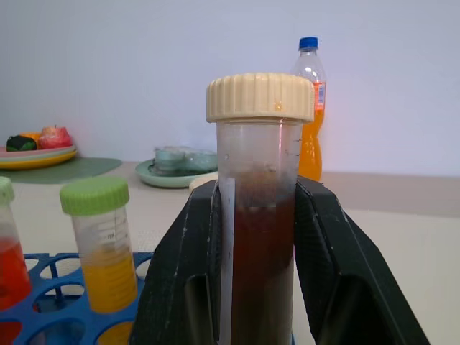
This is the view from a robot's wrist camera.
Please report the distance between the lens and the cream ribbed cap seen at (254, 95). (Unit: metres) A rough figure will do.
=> 0.07
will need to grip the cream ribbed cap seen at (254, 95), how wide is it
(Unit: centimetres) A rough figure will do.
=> 1
